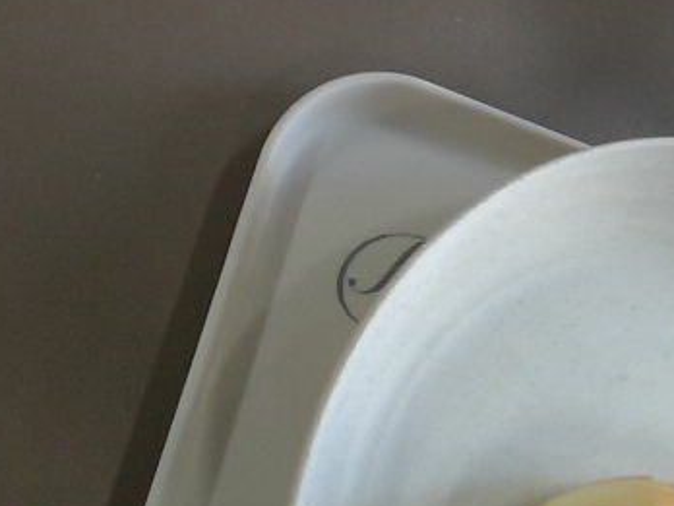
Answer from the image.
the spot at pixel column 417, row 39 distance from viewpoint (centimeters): 24
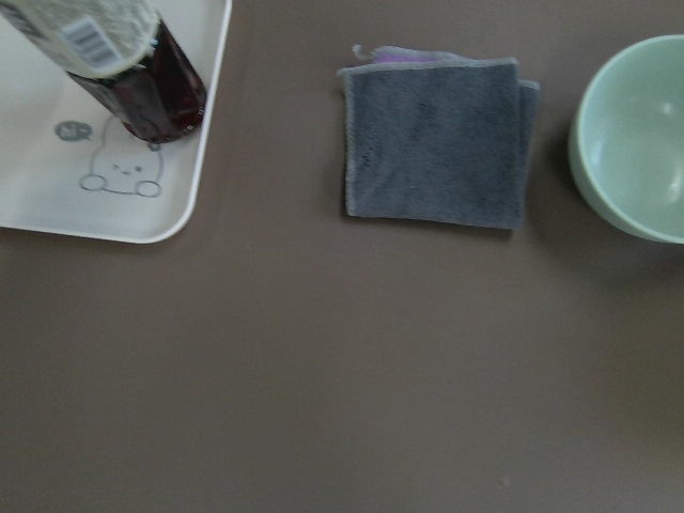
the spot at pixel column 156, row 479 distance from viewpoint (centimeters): 33
